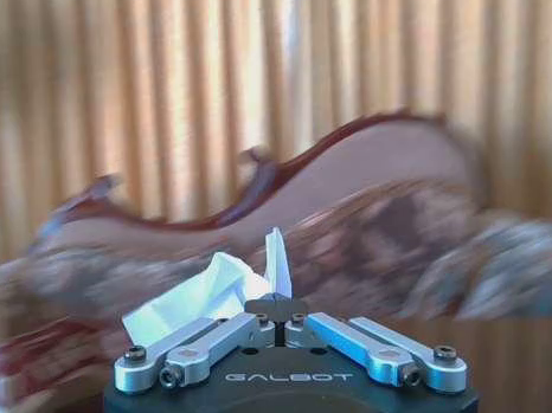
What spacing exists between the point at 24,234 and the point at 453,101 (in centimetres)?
221.7

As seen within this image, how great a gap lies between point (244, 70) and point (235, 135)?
304mm

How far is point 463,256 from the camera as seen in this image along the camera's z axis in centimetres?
120.2

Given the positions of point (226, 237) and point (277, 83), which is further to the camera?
point (277, 83)

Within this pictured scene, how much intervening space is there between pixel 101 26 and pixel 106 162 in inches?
25.65

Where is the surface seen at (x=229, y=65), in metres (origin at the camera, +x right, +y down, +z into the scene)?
(-0.219, -0.659, 2.145)

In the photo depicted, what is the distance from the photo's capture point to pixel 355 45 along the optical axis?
2147 millimetres

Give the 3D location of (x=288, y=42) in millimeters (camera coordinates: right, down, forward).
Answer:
(56, -756, 2119)

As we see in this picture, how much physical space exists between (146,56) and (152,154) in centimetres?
46.7

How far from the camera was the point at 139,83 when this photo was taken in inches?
85.87

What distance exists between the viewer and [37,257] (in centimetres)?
150.4

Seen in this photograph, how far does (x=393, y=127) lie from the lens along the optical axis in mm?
1628

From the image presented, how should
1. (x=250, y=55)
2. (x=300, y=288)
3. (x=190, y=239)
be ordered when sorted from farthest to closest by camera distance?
1. (x=250, y=55)
2. (x=190, y=239)
3. (x=300, y=288)

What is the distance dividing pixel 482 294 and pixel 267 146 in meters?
1.346

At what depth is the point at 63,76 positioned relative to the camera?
2194 mm

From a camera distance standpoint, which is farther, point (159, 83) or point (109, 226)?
point (159, 83)

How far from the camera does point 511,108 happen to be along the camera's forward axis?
7.048 feet

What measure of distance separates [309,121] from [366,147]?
60.2 centimetres

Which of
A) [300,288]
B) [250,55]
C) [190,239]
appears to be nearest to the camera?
[300,288]

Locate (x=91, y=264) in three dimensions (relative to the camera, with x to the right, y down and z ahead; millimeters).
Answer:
(-598, 188, 1474)

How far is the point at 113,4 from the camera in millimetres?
2132

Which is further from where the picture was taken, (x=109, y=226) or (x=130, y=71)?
(x=130, y=71)

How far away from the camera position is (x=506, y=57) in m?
2.118
